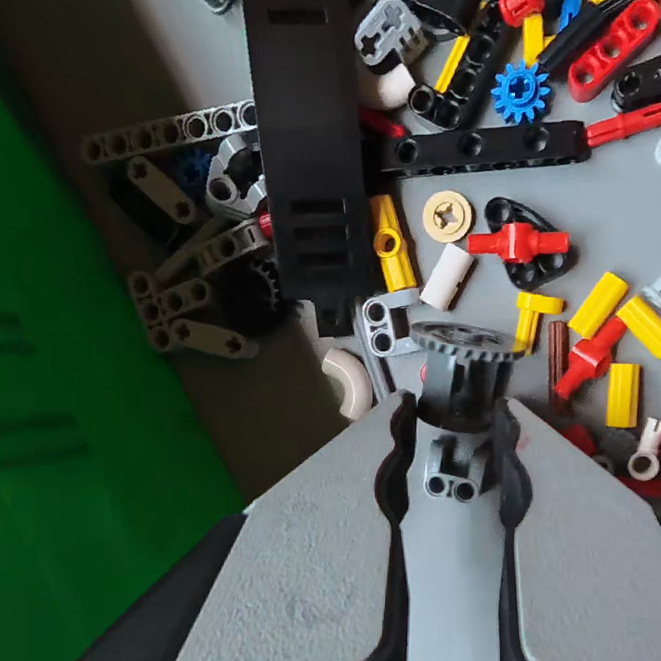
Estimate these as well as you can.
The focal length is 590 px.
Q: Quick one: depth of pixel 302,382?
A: 17.8 centimetres
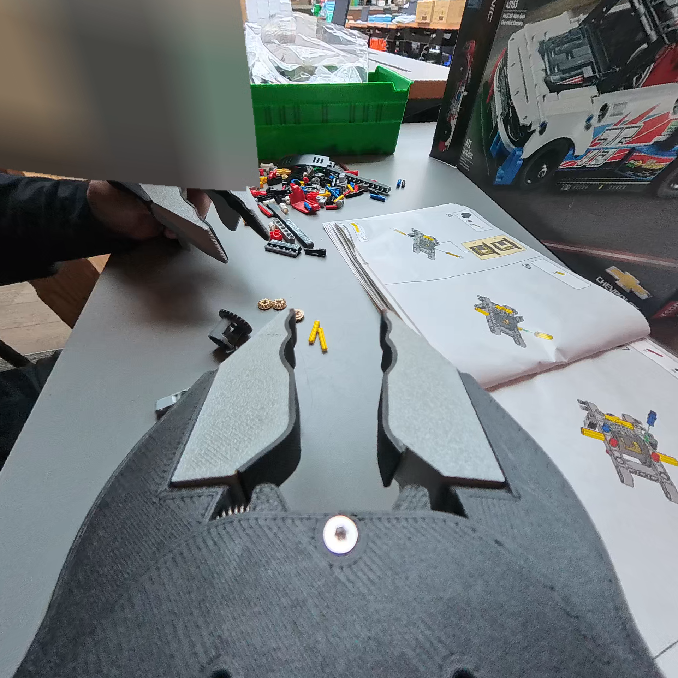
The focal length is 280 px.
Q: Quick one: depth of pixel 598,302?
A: 24.3 centimetres
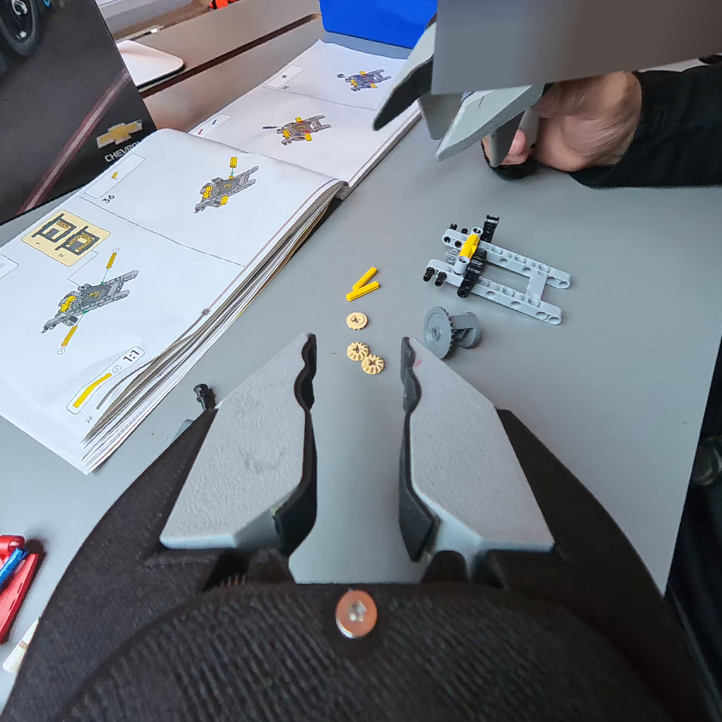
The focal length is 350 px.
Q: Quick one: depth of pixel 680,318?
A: 21.4 centimetres
